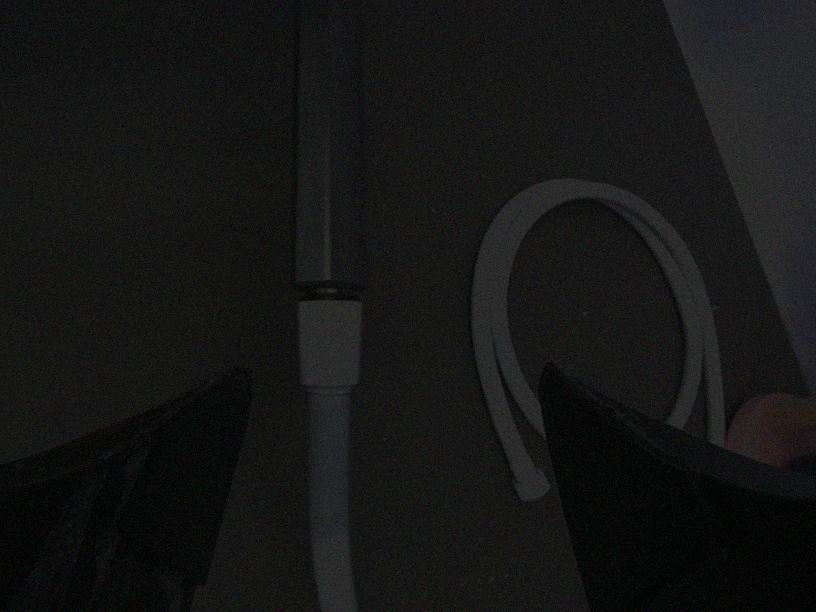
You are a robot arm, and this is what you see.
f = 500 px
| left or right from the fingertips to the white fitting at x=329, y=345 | Left |
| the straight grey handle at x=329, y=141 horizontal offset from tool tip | 2 cm to the left |
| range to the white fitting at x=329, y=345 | 16 cm |
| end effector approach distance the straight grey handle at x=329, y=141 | 7 cm |
